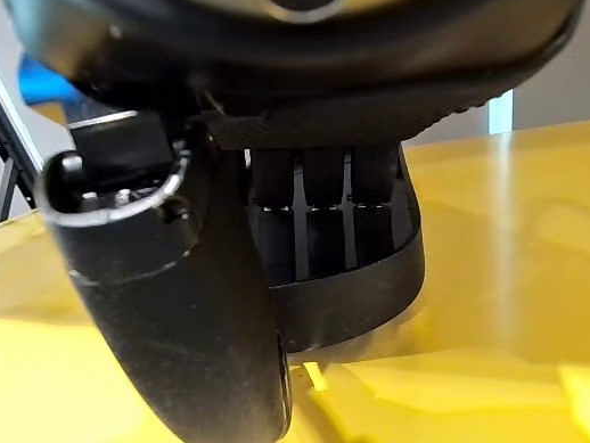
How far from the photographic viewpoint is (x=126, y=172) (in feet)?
0.202

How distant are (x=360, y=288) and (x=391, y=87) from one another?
6.9 centimetres

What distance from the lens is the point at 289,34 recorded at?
50 millimetres

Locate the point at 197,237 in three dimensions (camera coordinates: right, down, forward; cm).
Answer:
(-1.8, 0.3, 6.2)

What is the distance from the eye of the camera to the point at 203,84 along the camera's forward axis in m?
0.056

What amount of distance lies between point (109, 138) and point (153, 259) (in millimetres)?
22

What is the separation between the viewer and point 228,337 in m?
0.071

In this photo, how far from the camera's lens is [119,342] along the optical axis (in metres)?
0.067

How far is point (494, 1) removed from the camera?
0.049 metres

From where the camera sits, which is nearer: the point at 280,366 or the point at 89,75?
the point at 89,75

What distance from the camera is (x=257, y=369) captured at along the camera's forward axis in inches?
3.06

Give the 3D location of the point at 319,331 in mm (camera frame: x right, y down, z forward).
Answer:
(8, 36, 111)

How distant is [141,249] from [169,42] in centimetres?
3.3

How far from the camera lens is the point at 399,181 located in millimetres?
135

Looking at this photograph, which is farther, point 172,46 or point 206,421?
point 206,421

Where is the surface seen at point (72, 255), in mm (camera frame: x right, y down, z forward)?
(-39, 6, 59)

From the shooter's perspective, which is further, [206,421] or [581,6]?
[206,421]

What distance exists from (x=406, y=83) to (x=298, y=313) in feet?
0.233

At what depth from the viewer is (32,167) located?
0.748 meters

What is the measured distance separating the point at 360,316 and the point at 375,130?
0.069 meters

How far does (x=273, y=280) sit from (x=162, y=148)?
6.3 centimetres
